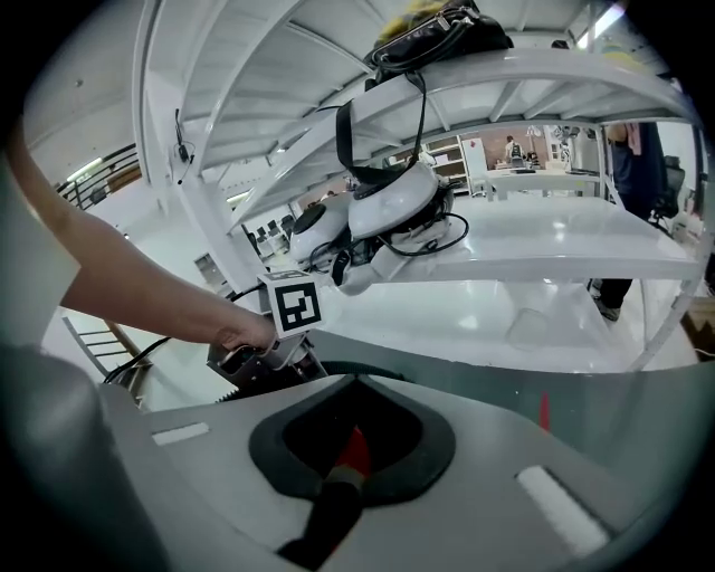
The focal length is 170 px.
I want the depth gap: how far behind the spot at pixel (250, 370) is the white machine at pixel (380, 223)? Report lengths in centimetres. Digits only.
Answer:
24
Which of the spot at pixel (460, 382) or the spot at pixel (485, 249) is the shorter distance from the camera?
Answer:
spot at pixel (485, 249)
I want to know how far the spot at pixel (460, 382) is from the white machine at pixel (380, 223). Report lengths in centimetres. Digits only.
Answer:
51
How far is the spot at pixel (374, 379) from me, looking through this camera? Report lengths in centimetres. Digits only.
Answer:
10
